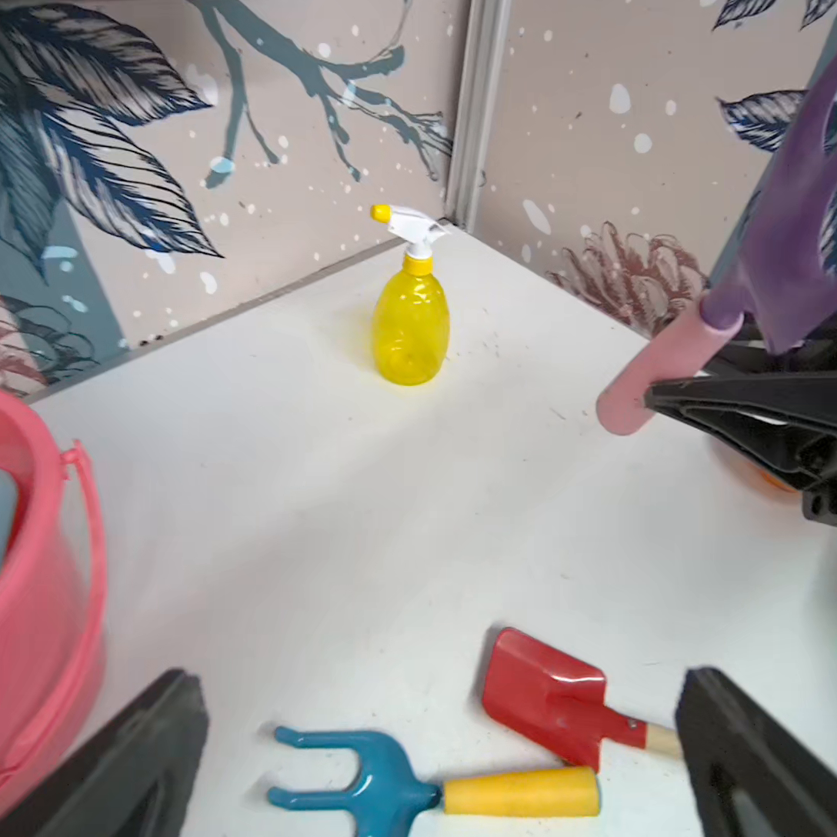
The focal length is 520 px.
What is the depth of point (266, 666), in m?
0.379
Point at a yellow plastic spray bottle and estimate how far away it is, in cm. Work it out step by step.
Location: (407, 329)
Endpoints: (410, 208), (410, 386)
Span in pixels = 386 − 208 = 178 px
Physical span ≈ 18.6 cm
Depth = focal length × physical span ÷ span in pixels = 520 × 18.6 ÷ 178 = 54.3 cm
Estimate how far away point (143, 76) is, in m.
0.510
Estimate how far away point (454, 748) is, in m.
0.360
